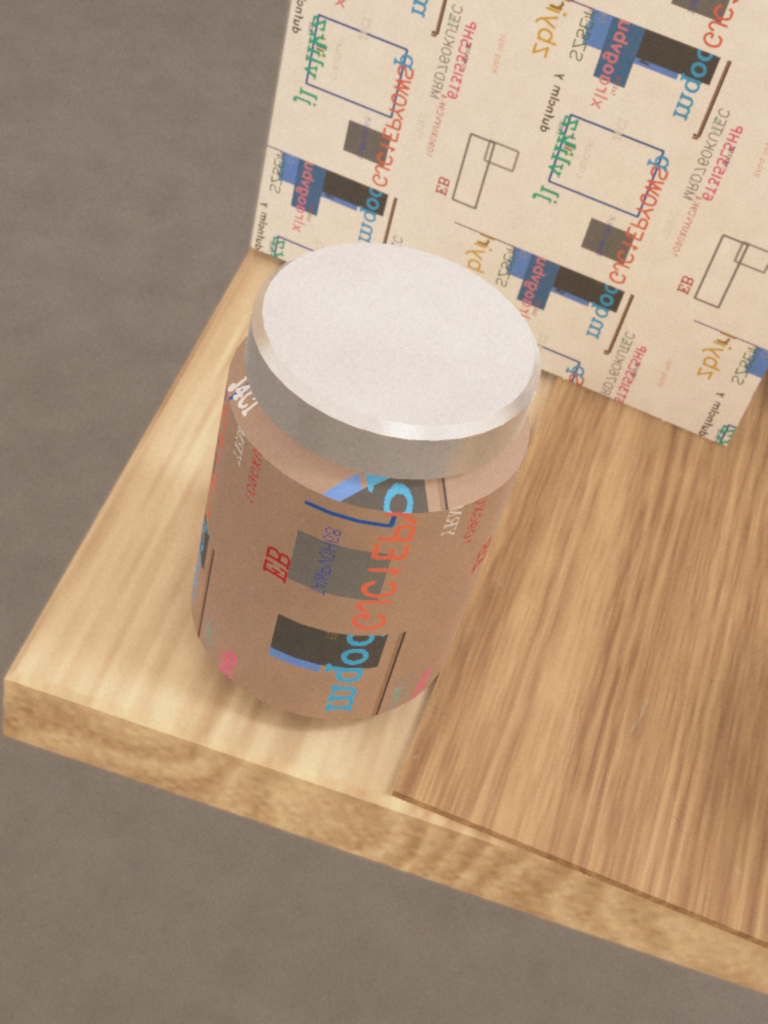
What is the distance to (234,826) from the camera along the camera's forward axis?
1.317 m

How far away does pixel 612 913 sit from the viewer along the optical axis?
344mm

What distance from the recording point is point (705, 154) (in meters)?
0.388

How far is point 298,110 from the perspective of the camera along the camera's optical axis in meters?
0.427

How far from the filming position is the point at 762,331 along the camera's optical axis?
0.416m

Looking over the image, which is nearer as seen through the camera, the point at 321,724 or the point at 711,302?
the point at 321,724

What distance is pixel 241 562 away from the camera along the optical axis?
0.314m

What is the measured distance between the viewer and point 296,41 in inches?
16.26

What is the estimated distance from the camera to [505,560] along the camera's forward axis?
0.395 metres

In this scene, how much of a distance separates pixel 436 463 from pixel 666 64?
0.513ft

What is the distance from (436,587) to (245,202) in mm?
1741

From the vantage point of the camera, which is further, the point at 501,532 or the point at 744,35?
the point at 501,532

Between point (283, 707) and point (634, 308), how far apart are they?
171 mm

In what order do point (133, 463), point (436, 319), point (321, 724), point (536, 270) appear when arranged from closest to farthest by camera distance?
point (436, 319)
point (321, 724)
point (133, 463)
point (536, 270)

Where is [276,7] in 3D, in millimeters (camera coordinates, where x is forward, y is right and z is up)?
(2374, -178, 835)

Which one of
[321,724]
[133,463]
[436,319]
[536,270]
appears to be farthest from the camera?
[536,270]

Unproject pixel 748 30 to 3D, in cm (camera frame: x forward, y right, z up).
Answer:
(36.3, 9.2, 12.2)

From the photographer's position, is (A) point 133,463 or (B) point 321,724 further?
(A) point 133,463

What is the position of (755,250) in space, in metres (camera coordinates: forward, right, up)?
(0.401, 0.104, 0.073)

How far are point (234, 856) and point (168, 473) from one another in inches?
37.83

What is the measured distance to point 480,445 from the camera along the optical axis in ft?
0.935

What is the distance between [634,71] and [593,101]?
0.015 m

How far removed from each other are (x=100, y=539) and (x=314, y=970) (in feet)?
3.110
